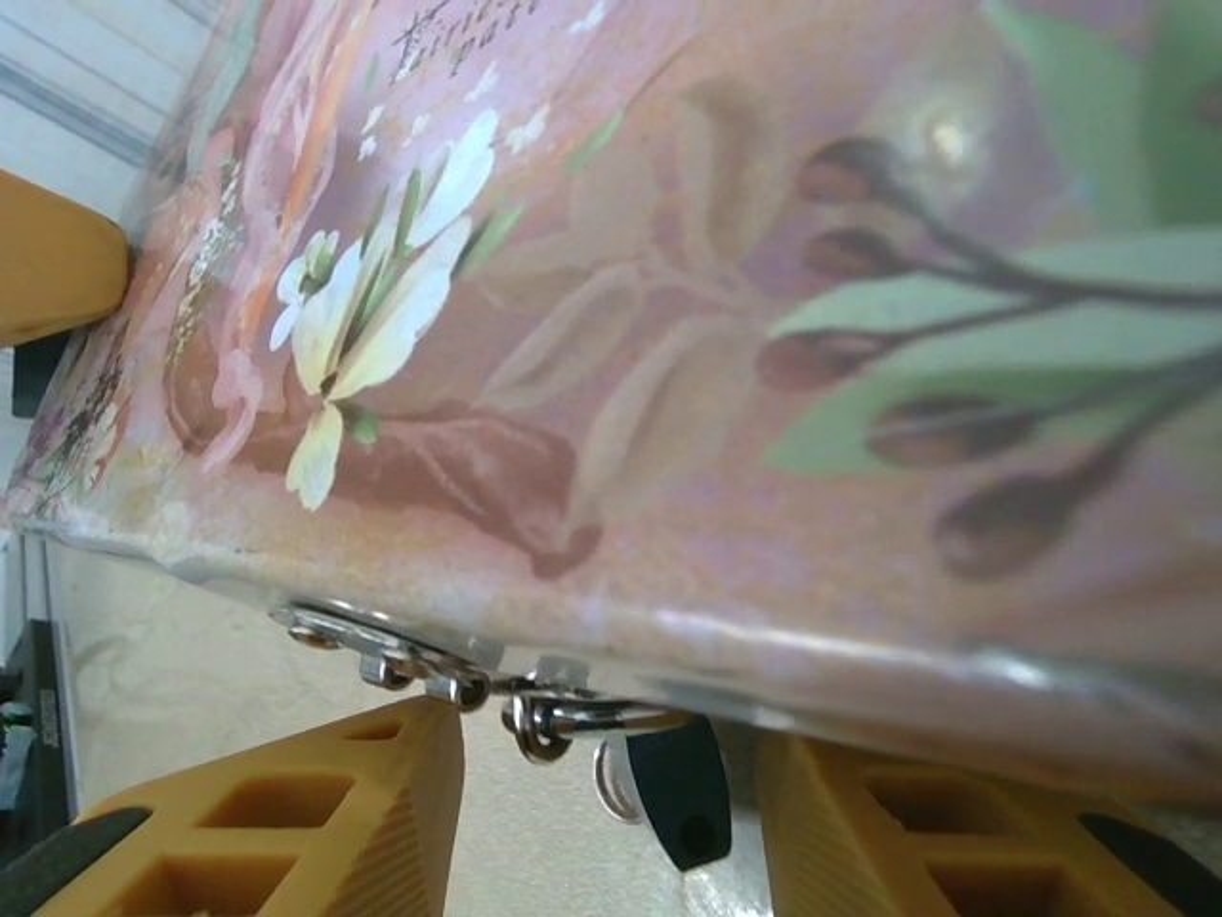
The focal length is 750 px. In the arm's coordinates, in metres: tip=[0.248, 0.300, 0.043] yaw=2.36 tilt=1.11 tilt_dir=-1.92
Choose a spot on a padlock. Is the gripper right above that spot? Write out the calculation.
Padlock: pixel (676, 801)
Where the gripper would land: (650, 731)
Gap right in the picture: about 0.002 m
Gap up in the picture: about -0.008 m
Picture right, in the arm's axes = (cos(yaw), sin(yaw)) = (cos(2.36), sin(2.36)) = (-0.710, 0.704)
Picture up, in the arm's axes = (-sin(yaw), cos(yaw)) = (-0.704, -0.710)
Move = gap right * picture right + gap up * picture up = 0.002 * (-0.710, 0.704) + (-0.008) * (-0.704, -0.710) = (0.004, 0.007) m
Goal = tip + move = (0.248, 0.300) + (0.004, 0.007) = (0.252, 0.307) m
Distance to move = sqrt(0.004^2 + 0.007^2) = 0.008 m
Lined up (within 0.02 m)? 0.008 < 0.02, so yes
